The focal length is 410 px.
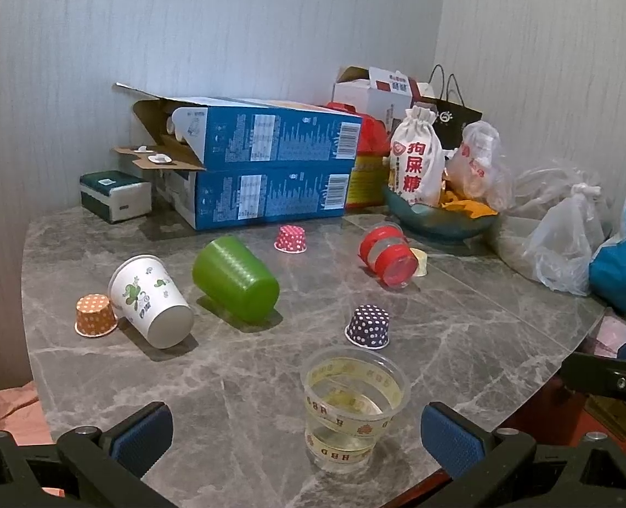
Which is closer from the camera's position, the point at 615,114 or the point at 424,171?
the point at 424,171

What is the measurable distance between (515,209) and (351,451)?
669 mm

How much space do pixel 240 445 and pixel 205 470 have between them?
36 mm

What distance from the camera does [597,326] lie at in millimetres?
610

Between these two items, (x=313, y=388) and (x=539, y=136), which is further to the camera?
(x=539, y=136)

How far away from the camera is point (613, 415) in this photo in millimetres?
576

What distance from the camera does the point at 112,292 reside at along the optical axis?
0.382 meters

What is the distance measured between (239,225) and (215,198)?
0.072 m

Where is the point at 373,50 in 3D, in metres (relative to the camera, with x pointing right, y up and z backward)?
(0.171, 0.572, -1.031)

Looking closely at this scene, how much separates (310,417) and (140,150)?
615 mm

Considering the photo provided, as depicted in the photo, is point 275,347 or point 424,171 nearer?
point 275,347

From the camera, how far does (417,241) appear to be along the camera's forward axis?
754 mm

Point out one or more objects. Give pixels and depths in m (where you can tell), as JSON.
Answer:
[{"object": "green plastic cup", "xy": [236, 279], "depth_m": 0.419}, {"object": "clear plastic cup", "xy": [354, 406]}]

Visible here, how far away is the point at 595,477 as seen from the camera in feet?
0.237

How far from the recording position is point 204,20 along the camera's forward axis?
2.421 feet

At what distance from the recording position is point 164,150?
691 millimetres

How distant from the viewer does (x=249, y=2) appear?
77.7 centimetres

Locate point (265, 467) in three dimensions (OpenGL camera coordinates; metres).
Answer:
(-0.034, -0.155, -0.268)
